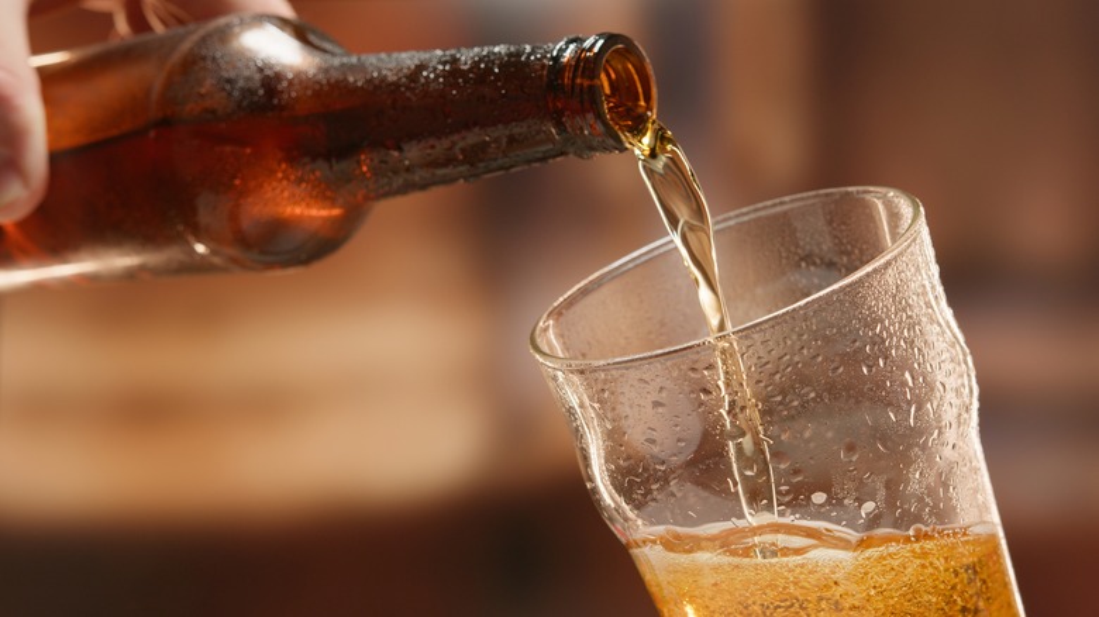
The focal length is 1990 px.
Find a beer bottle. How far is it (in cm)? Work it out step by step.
Location: (288, 140)
Edges: (6, 224), (648, 78)
Span in pixels = √((648 - 6)² + (224 - 78)²) = 658 px
True span ≈ 15.7 cm
Distance from the camera = focal length × true span / span in pixels = 1990 × 15.7 / 658 = 47.5 cm
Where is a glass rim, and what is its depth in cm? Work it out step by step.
Location: (717, 226)
Edges: (531, 344), (917, 203)
Span in pixels = √((917 - 531)² + (344 - 203)²) = 411 px
True span ≈ 8.5 cm
Distance from the camera = focal length × true span / span in pixels = 1990 × 8.5 / 411 = 41.2 cm
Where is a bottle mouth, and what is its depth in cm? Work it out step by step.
Location: (606, 89)
Edges: (586, 38), (629, 147)
Span in pixels = √((629 - 586)² + (147 - 38)²) = 117 px
True span ≈ 2.5 cm
Distance from the camera = focal length × true span / span in pixels = 1990 × 2.5 / 117 = 42.5 cm
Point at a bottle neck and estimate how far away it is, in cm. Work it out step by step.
Location: (486, 107)
Edges: (331, 124), (653, 90)
Span in pixels = √((653 - 331)² + (124 - 90)²) = 324 px
True span ≈ 7.1 cm
Distance from the camera = focal length × true span / span in pixels = 1990 × 7.1 / 324 = 43.6 cm
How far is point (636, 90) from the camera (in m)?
0.438
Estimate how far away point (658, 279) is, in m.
0.415
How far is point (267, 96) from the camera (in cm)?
47.3
